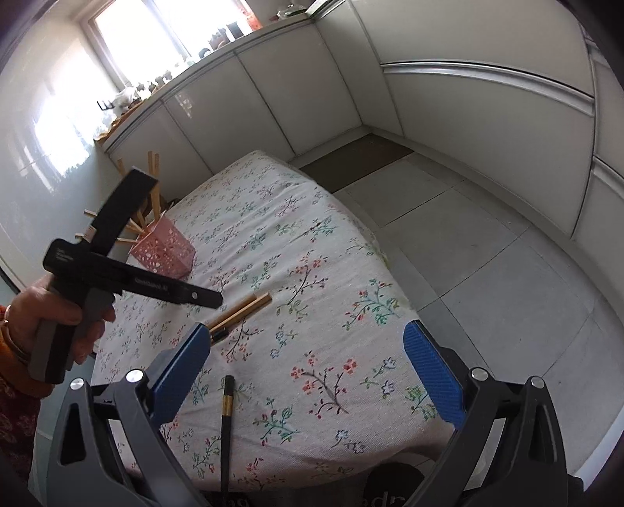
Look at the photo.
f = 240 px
**Question:** From where the camera stands, is pixel x=392, y=71 or pixel x=416, y=298 closer?
**Answer:** pixel x=416, y=298

**Question:** Give me the range from the camera to pixel x=305, y=123. (Unit: centimeters)
**Answer:** about 105.0 cm

**Question:** Give the 3D distance separating pixel x=305, y=123 and pixel x=416, y=298. (Unit: centimeters)
**Answer:** about 96.5 cm

